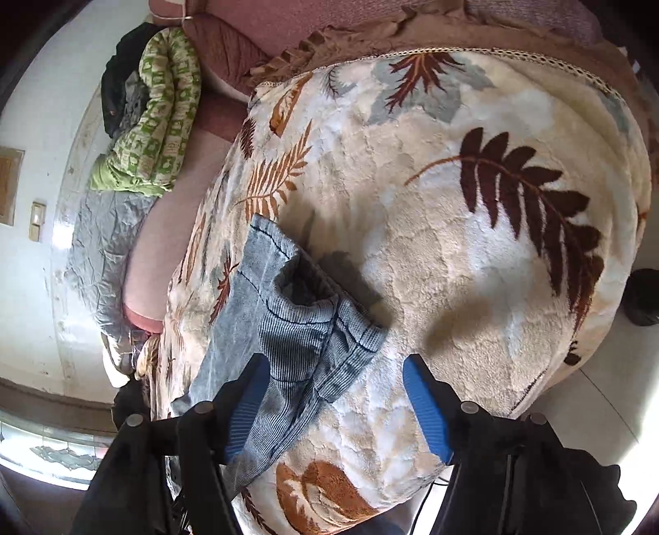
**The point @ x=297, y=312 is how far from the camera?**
151mm

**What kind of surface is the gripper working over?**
A padded seat or bed with a soft cover

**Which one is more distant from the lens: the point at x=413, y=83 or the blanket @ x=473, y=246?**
the point at x=413, y=83

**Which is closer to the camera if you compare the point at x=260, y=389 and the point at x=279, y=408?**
the point at x=260, y=389

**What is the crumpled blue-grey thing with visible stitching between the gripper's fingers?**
It is a piece of denim clothing, apparently a pair of jeans.

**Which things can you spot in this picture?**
Denim clothing, leaf-print cover, green patterned cloth, grey quilted fabric, black cloth, gripper fingers

